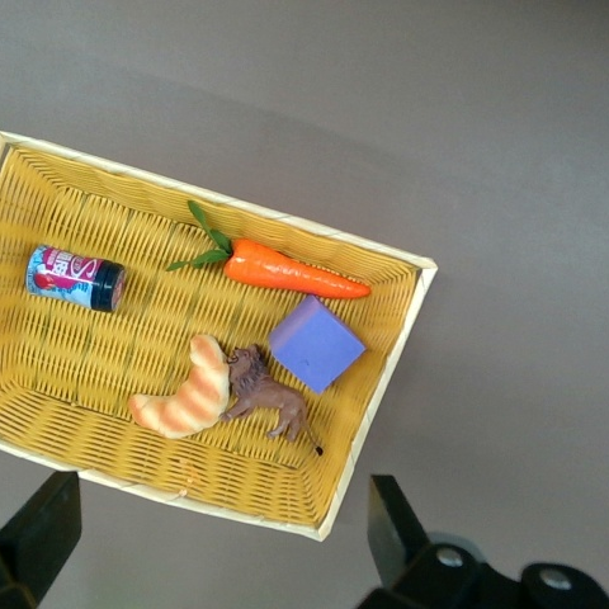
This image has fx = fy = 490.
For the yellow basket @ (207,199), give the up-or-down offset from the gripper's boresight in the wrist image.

11.9 centimetres up.

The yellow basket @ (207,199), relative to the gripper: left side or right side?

Left.

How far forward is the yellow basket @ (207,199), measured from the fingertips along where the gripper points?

26.4 centimetres.

